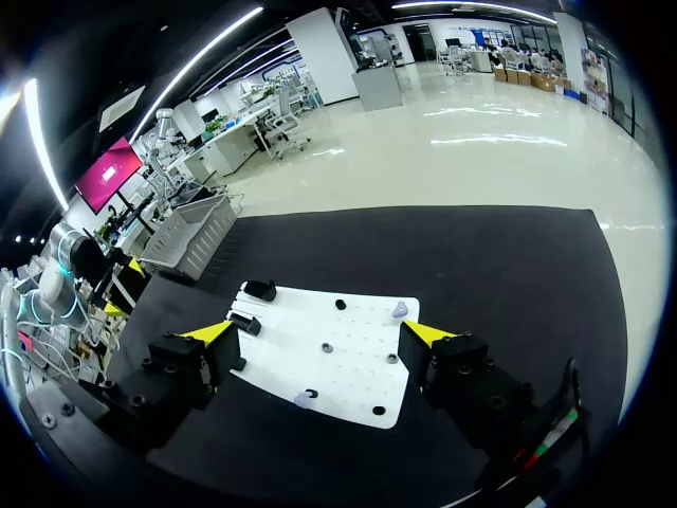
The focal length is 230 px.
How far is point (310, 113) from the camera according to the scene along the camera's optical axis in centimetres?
452.9

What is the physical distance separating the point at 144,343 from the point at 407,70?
273.92 inches

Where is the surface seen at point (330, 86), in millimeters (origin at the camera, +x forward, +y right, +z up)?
(4022, 103, 3556)

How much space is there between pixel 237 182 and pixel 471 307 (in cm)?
344.9

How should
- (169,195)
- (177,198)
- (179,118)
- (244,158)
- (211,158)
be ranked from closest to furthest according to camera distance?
(177,198) < (169,195) < (211,158) < (244,158) < (179,118)

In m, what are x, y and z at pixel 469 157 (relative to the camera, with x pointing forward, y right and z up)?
(1.611, 1.300, 0.817)

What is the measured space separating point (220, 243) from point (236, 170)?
3.618 metres

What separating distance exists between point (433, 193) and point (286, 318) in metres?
1.543

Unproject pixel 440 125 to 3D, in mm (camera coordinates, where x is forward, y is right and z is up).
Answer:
(2177, 1397, 1485)

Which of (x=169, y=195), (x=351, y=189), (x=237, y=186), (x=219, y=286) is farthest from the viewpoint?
(x=237, y=186)

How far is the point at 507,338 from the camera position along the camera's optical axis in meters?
0.174

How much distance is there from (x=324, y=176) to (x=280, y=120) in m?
1.527

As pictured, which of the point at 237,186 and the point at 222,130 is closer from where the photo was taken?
the point at 237,186

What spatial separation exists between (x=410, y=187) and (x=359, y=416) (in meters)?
1.694

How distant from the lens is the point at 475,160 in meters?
1.552

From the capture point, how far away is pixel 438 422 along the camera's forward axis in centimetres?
15.2

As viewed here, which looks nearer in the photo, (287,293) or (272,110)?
(287,293)

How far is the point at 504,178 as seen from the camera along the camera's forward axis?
1296 millimetres

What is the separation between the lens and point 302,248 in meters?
0.400

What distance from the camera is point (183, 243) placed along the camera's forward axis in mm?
644

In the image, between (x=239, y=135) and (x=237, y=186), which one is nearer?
(x=237, y=186)

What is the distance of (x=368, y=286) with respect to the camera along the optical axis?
0.298 metres

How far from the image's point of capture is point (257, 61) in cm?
429.5
